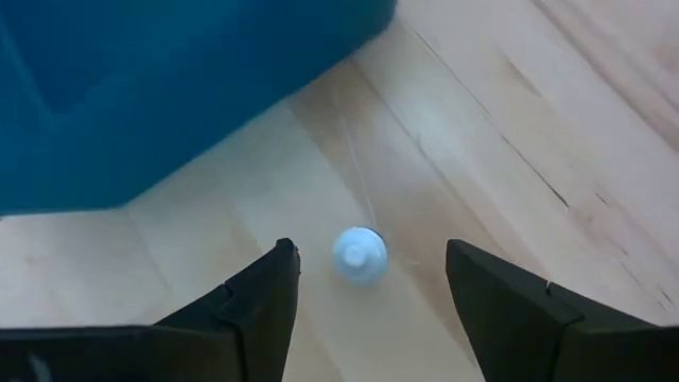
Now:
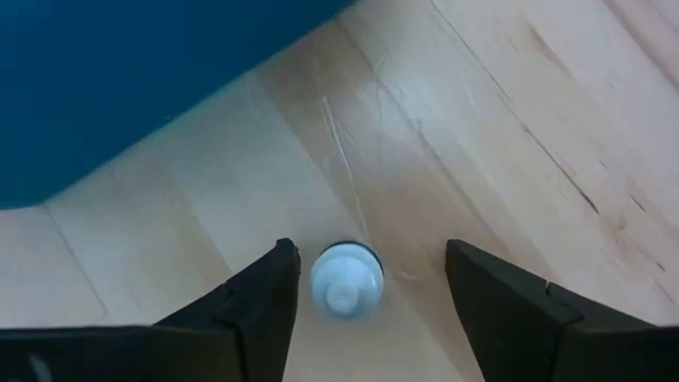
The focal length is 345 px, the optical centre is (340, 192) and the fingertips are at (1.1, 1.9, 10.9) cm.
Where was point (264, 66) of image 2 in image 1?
[294, 96]
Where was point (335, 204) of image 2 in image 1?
[351, 205]
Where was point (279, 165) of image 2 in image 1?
[307, 175]
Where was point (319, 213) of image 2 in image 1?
[339, 214]
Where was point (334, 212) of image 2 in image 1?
[351, 212]
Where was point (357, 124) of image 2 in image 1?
[368, 140]
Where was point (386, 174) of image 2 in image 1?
[394, 180]
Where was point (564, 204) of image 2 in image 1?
[541, 200]
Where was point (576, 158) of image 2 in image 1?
[547, 161]
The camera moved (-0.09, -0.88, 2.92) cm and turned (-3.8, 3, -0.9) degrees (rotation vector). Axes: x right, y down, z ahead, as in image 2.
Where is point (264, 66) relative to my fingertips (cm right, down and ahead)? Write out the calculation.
Same point in image 1: (294, 96)
Lens distortion: small
Without the rotation = (294, 96) rotated by (3.8, -3, 0.9) degrees = (276, 69)
Disparity in x = 276 - 264 = 12 px
Pixels from centre = 276 - 340 = -64 px
Depth = (focal length * move right - pixels from centre * move ahead) / disparity = (345 * (-0.09) - (-64) * 2.92) / 12 = (-31.05 - (-186.88)) / 12 = 155.83 / 12 = 13.0 cm
Right of the camera = (x - centre x) * depth / focal length = (264 - 340) * 13.0 / 345 = -2.9 cm
Down from the camera = (y - centre y) * depth / focal length = (66 - 192) * 13.0 / 345 = -4.7 cm
Offset = (right, down, depth) - fingertips = (-2.9, -4.7, 13.0) - (1.1, 1.9, 10.9) = (-4.0, -6.6, 2.1) cm
Between the fingers? no
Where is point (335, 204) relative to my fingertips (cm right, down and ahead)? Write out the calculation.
Same point in image 1: (351, 205)
Lens distortion: small
Without the rotation = (351, 205) rotated by (3.8, -3, 0.9) degrees = (333, 182)
Disparity in y = 182 - 204 = -22 px
Pixels from centre = 182 - 192 = -10 px
Depth = (focal length * move down - pixels from centre * move ahead) / disparity = (345 * (-0.88) - (-10) * 2.92) / (-22) = (-303.6 - (-29.2)) / (-22) = -274.4 / (-22) = 12.5 cm
Right of the camera = (x - centre x) * depth / focal length = (335 - 340) * 12.5 / 345 = -0.2 cm
Down from the camera = (y - centre y) * depth / focal length = (204 - 192) * 12.5 / 345 = 0.4 cm
Offset = (right, down, depth) - fingertips = (-0.2, 0.4, 12.5) - (1.1, 1.9, 10.9) = (-1.3, -1.5, 1.6) cm
Between the fingers? no
